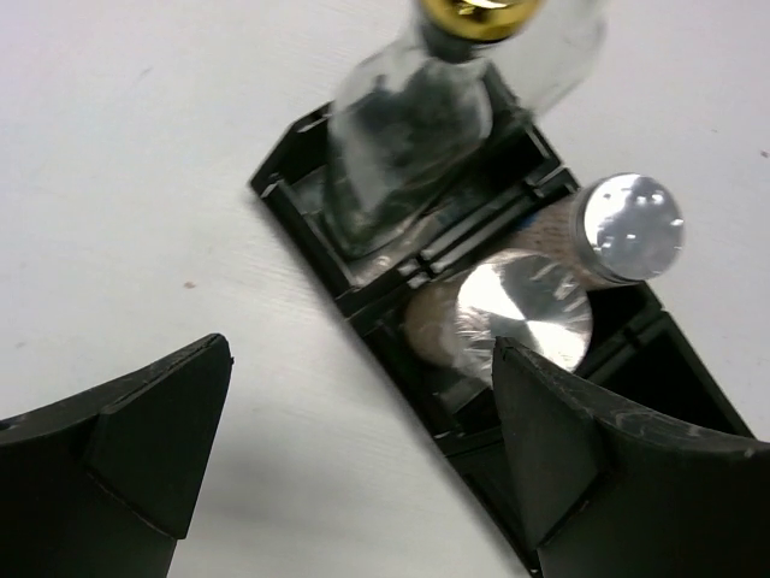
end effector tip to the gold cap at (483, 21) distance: 0.097 m
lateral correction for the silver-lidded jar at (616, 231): right
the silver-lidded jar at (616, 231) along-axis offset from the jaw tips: 0.094 m
